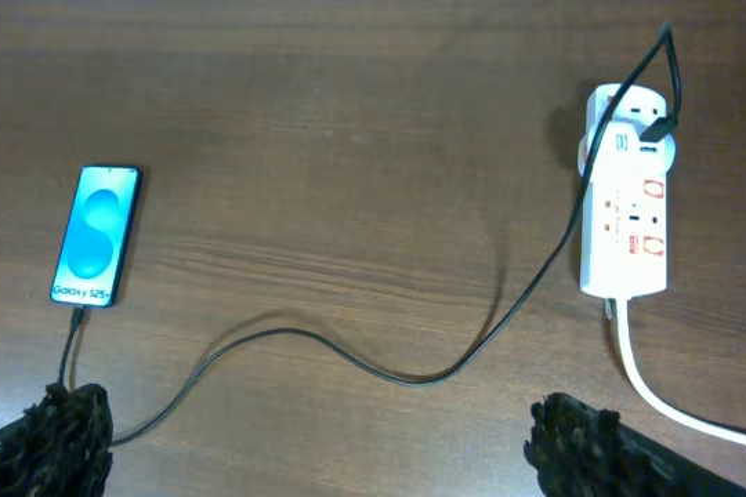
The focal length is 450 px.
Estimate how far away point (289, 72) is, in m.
0.520
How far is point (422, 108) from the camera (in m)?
0.486
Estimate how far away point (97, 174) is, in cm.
51.0
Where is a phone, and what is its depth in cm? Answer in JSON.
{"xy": [104, 205], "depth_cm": 49.8}
